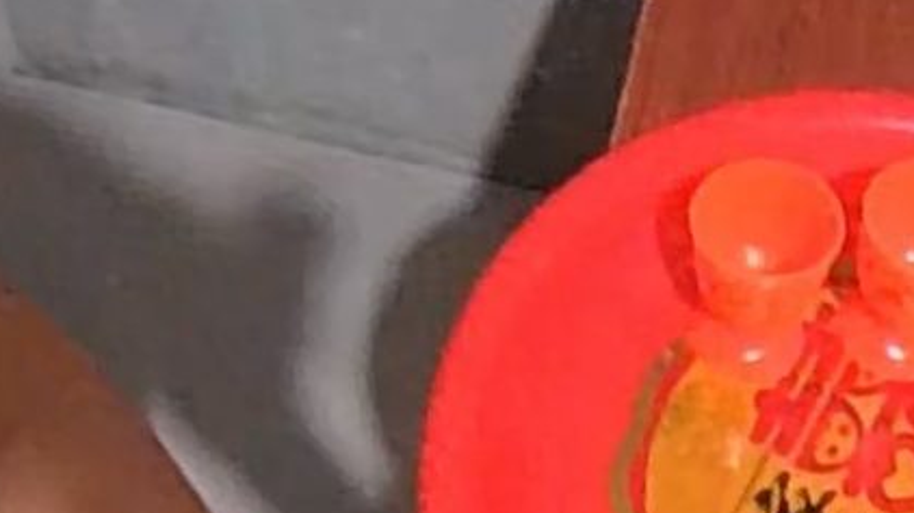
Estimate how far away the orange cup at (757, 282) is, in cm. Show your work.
Edge pixels: (765, 158), (765, 378)
Real size ≈ 6.3 cm
Size in the image = 378 - 158 = 220 px
Focal length ≈ 1640 px
Distance from the camera = focal length * real size / size in the image = 1640 * 6.3 / 220 = 47.0 cm
